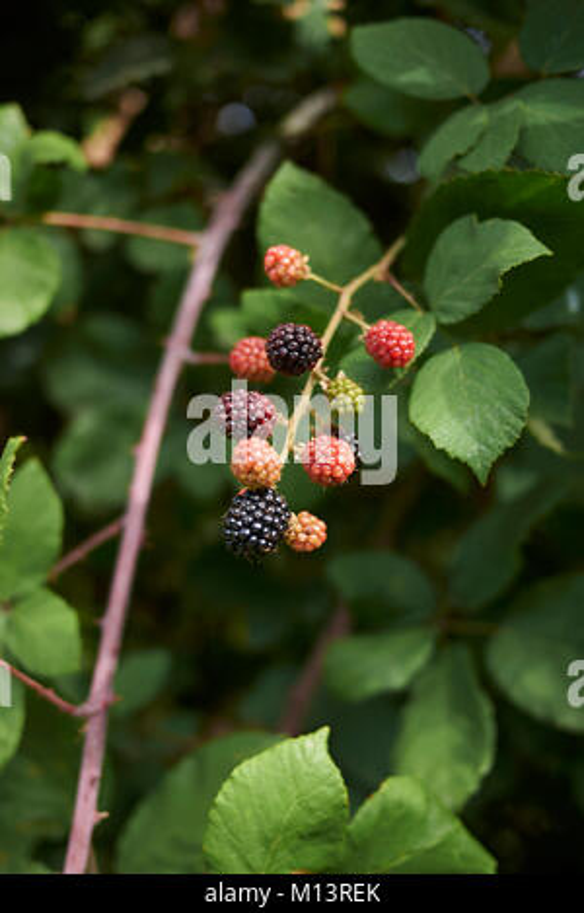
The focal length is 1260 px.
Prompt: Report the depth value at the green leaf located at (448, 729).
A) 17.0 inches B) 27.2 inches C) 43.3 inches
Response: A) 17.0 inches

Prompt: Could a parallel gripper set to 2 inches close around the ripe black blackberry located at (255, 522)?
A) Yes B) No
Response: A) Yes

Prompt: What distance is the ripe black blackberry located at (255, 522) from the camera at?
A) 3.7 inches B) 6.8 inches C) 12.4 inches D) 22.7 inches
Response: C) 12.4 inches

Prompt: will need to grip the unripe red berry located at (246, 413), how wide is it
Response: 0.6 inches

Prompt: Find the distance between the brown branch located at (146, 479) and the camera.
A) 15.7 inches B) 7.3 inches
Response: A) 15.7 inches

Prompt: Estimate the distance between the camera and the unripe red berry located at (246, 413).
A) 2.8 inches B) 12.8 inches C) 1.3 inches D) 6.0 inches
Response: B) 12.8 inches

